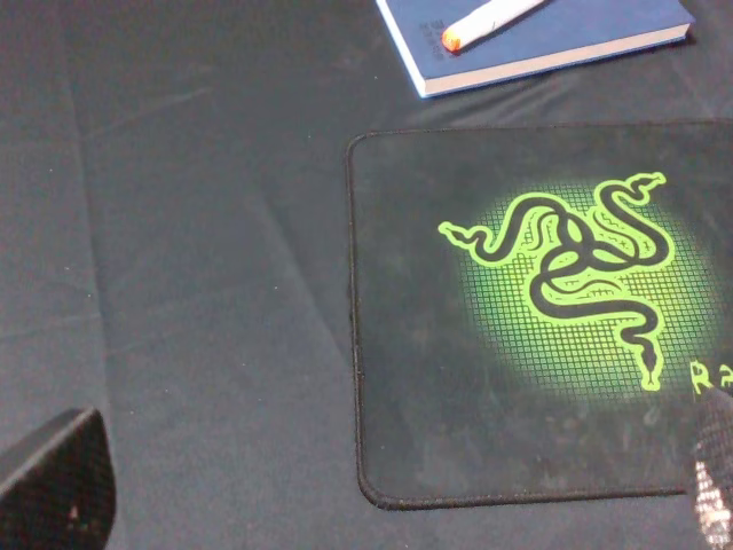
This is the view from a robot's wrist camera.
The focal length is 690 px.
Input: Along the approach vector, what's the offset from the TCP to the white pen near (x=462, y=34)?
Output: The approach-axis offset between the TCP and the white pen near (x=462, y=34) is 15.9 inches.
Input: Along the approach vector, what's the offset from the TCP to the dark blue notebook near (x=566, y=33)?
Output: The approach-axis offset between the TCP and the dark blue notebook near (x=566, y=33) is 16.7 inches.
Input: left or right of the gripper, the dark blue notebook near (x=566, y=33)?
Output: The dark blue notebook near (x=566, y=33) is positioned to the gripper's right.
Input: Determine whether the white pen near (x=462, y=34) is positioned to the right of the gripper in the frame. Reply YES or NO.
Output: YES
